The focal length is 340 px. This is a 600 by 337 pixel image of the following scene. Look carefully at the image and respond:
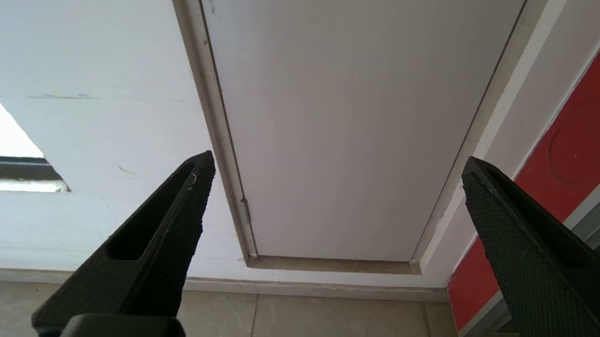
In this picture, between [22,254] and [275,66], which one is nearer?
[275,66]

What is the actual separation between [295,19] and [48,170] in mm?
769

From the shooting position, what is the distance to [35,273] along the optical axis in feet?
4.015

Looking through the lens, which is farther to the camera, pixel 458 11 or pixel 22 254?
pixel 22 254

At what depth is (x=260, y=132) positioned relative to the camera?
28.59 inches

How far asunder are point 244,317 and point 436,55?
1005 mm

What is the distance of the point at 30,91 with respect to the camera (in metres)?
0.655

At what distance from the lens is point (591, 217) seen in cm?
52.1

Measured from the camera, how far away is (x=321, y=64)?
0.606 meters

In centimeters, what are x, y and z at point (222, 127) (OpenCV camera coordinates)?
(-16.6, -8.9, 72.5)

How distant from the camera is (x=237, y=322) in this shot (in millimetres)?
1133

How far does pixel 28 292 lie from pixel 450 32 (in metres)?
1.565

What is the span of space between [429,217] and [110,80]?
0.809 metres

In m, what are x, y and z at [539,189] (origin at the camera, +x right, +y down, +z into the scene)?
(0.467, 0.041, 0.632)

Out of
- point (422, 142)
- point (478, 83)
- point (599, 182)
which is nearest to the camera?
point (599, 182)

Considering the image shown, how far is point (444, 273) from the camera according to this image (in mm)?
1036

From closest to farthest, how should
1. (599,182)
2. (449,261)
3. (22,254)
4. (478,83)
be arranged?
(599,182)
(478,83)
(449,261)
(22,254)

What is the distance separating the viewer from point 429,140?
2.328 feet

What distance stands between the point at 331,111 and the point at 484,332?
0.756m

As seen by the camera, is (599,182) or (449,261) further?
(449,261)

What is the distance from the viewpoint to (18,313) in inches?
46.30

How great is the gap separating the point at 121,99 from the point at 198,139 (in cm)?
15.8

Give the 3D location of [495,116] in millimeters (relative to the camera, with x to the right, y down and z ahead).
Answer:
(382, -103, 643)
